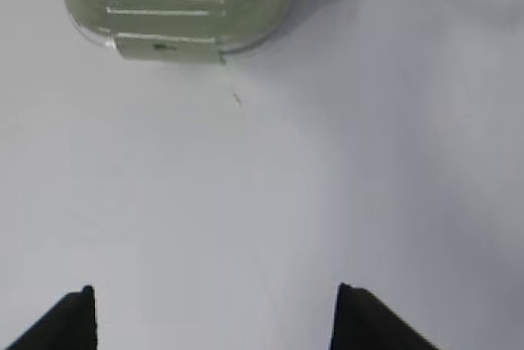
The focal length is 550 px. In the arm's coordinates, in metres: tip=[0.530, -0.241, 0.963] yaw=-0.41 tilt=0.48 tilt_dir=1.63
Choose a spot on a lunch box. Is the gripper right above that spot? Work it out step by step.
Lunch box: at (175, 1)
Going straight down, the gripper lands at: (278, 263)
Offset right in the picture ≈ -0.036 m
Offset up in the picture ≈ 0.110 m
Picture right, in the arm's axes = (cos(yaw), sin(yaw)) = (cos(-0.41), sin(-0.41)) = (0.917, -0.399)
Picture up, in the arm's axes = (-sin(yaw), cos(yaw)) = (0.399, 0.917)
Move = offset right × picture right + offset up × picture up = -0.036 × (0.917, -0.399) + 0.110 × (0.399, 0.917) = (0.011, 0.115) m
New position = tip + move = (0.530, -0.241) + (0.011, 0.115) = (0.541, -0.126) m
Length of the move = √(0.011² + 0.115²) = 0.116 m
Lined up (within 0.02 m)? 0.116 ≥ 0.02, so no
